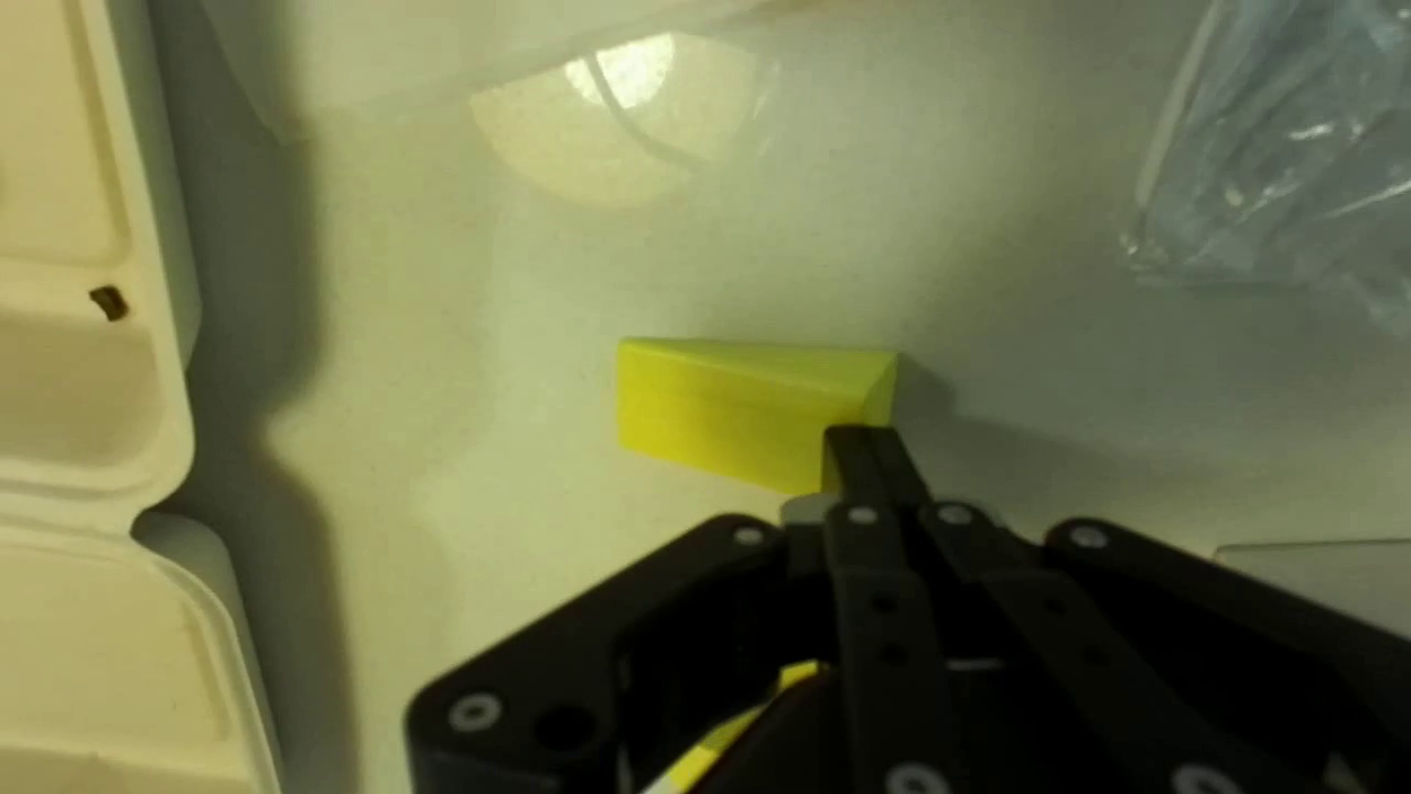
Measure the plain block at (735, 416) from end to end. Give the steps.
True size ≈ 6.0 cm
Edges: (615, 409), (873, 425)
Apparent size = √((873 - 615)² + (425 - 409)²) = 258 px
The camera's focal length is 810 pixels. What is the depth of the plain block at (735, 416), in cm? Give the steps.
Distance = focal length · true size / apparent size = 810 · 6.0 / 258 = 18.8 cm
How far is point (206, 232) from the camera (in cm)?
18.3
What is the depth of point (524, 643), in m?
0.10
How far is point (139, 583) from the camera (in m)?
0.22
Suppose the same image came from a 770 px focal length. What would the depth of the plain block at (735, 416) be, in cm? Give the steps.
Distance = focal length · true size / apparent size = 770 · 6.0 / 258 = 17.9 cm
